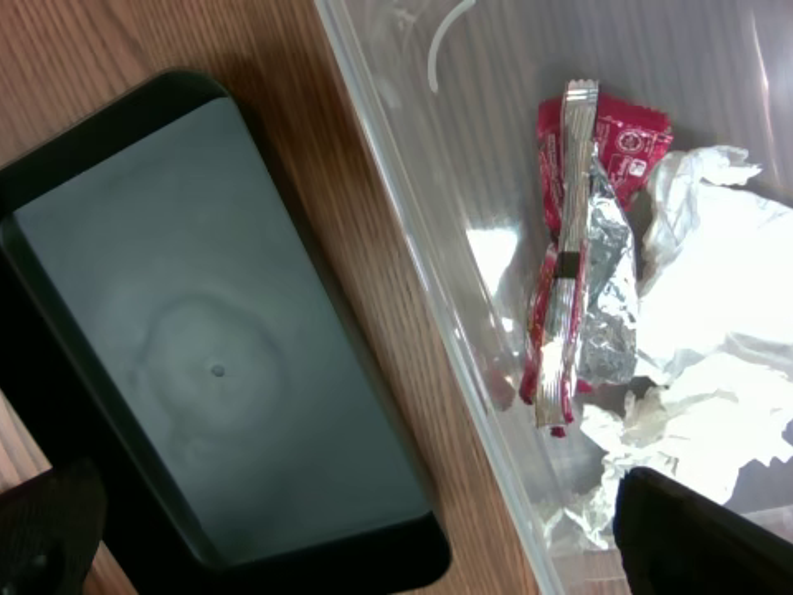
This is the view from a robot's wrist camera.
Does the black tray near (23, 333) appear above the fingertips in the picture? Yes.
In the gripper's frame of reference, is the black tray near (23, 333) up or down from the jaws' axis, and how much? Down: 0.074 meters.
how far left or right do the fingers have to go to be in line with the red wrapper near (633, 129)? Right: 0.099 meters.
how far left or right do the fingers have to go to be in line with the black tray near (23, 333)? Left: 0.186 meters.
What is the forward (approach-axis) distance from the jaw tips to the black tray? 0.185 meters.
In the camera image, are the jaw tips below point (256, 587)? No.
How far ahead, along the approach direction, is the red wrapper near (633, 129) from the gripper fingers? 0.131 meters.
